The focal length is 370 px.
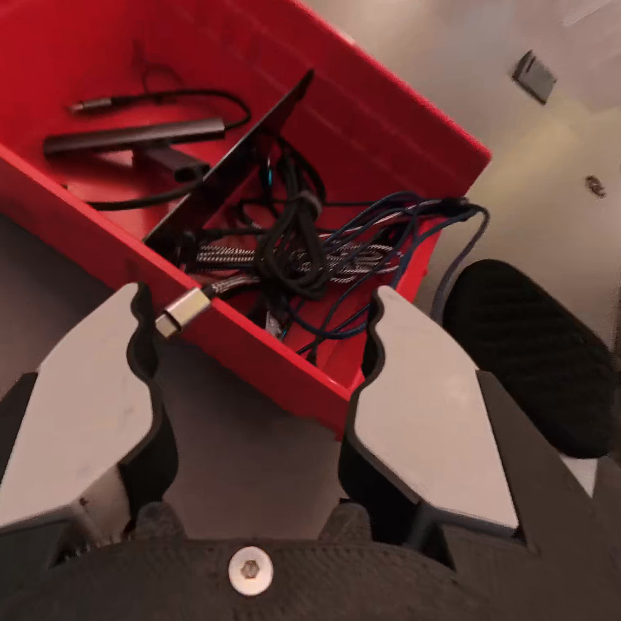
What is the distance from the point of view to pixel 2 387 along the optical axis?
7.25 inches

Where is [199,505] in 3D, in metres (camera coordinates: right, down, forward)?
(-0.066, 0.114, 0.210)

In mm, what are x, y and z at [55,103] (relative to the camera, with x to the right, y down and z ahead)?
(-181, -145, 240)

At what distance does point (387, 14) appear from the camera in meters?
0.497

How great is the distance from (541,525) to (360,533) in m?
0.029

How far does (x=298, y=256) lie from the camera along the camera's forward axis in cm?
23.4

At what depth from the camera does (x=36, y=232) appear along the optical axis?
0.202m

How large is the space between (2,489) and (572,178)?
2.096ft

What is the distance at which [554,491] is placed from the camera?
0.227 feet

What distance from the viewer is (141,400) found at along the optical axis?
0.249 ft

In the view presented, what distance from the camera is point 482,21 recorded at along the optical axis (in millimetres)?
654

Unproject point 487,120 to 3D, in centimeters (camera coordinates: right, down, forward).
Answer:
(21.3, -23.6, 50.1)

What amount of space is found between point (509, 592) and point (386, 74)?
0.281 meters

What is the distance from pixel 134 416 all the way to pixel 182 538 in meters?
0.027

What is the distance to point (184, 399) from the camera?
226 mm

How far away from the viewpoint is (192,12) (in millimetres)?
264

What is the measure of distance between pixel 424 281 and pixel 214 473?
0.240 meters
